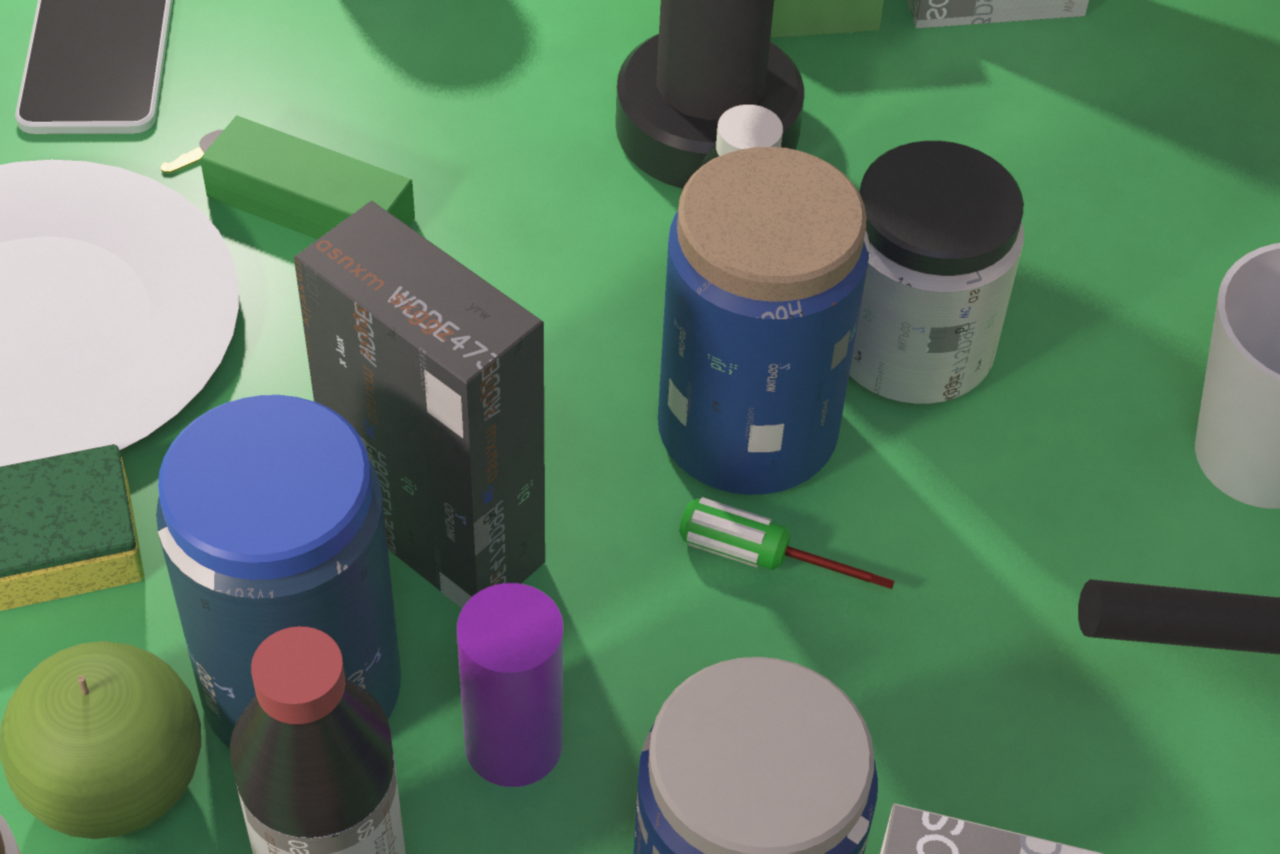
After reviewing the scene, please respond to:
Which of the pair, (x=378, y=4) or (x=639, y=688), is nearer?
(x=639, y=688)

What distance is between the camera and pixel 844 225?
876mm

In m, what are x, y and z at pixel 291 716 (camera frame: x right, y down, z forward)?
(-0.115, 0.096, 0.708)

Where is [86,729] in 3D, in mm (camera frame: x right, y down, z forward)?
(-209, 114, 808)

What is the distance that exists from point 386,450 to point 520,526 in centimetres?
6.6

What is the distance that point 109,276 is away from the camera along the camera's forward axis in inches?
40.79

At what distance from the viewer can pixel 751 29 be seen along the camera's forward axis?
1.032 m

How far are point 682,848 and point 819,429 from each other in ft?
0.770

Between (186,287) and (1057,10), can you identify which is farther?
(1057,10)

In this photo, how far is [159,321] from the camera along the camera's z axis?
101.7 centimetres

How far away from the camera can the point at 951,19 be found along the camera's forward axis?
1168mm

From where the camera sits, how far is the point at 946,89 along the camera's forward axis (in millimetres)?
1142

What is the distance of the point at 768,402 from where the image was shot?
2.994 ft

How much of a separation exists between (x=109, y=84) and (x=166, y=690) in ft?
1.338

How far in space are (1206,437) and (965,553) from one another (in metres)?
0.124

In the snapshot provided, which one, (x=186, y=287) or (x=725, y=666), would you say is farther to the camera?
(x=186, y=287)

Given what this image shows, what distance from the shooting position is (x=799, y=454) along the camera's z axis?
94.9 cm
